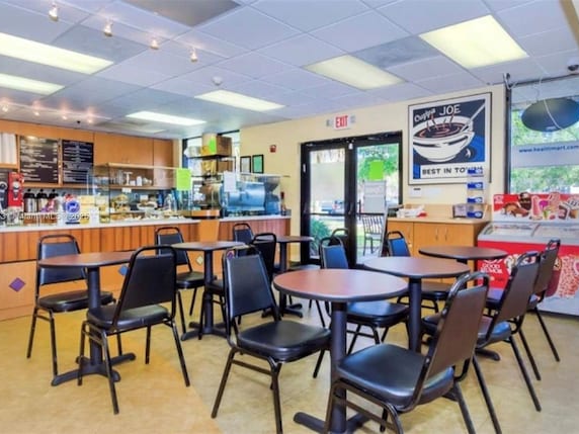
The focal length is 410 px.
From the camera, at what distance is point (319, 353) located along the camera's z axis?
3166mm

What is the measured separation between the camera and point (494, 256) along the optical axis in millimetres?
3188

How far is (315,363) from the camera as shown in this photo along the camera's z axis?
3077 millimetres

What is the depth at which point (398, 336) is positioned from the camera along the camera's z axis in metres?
3.69

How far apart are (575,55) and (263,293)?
4.00 meters

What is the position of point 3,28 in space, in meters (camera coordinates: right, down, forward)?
(-2.39, -1.57, 3.42)

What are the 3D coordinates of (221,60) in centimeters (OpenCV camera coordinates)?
(-71, -162, 427)

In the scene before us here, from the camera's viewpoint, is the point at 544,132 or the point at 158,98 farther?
the point at 158,98

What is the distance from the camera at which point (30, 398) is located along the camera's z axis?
252 cm

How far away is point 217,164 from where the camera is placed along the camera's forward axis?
25.8 ft

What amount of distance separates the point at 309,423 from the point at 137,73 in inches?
161

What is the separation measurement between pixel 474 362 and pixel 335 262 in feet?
4.39

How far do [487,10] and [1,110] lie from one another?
6880 millimetres

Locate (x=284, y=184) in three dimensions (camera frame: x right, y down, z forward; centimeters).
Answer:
(-8, -59, 751)

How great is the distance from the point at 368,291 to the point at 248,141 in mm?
6527

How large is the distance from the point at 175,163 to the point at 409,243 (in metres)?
6.02

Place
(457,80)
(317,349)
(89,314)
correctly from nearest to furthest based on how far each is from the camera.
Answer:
(317,349) < (89,314) < (457,80)

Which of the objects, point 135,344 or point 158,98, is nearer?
point 135,344

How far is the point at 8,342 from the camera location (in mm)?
3492

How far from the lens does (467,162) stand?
17.7 feet

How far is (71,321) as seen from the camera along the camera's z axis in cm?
410

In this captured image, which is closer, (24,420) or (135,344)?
(24,420)

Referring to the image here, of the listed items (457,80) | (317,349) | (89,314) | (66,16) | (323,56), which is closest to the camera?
(317,349)
